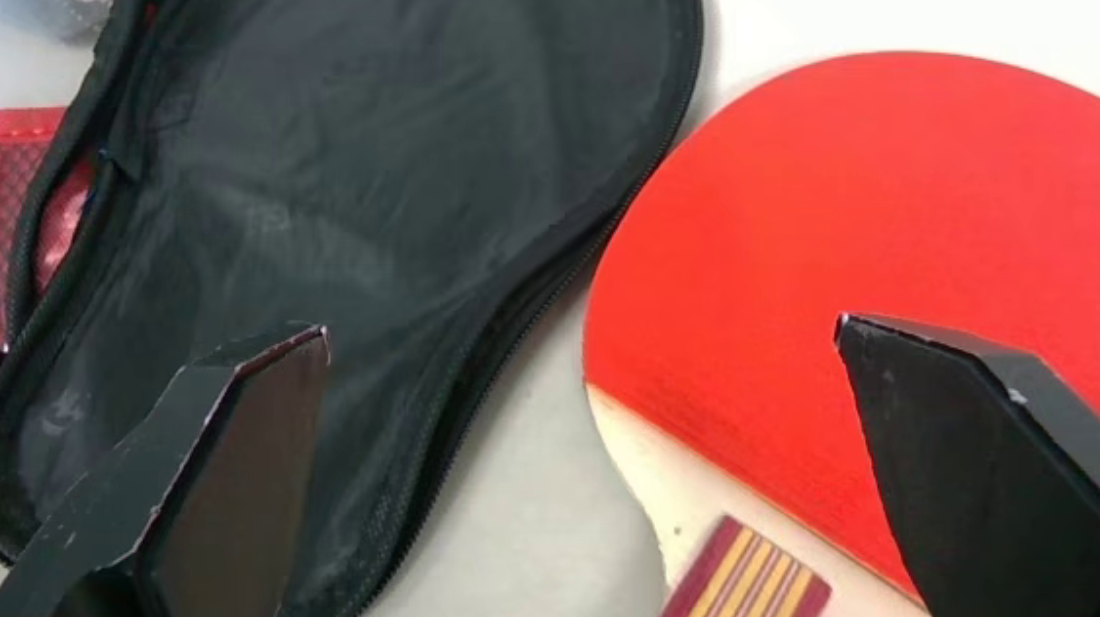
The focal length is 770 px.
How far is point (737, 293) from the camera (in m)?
0.20
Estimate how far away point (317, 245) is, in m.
0.22
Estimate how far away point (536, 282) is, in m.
0.21
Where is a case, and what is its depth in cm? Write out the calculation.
Pixel: (374, 112)
Edges: (36, 177), (571, 280)
Size in pixels = sqrt((571 - 36)^2 + (280 - 177)^2) = 545 px
Real size ≈ 16.0 cm
Depth = focal length * real size / size in pixels = 770 * 16.0 / 545 = 22.6 cm
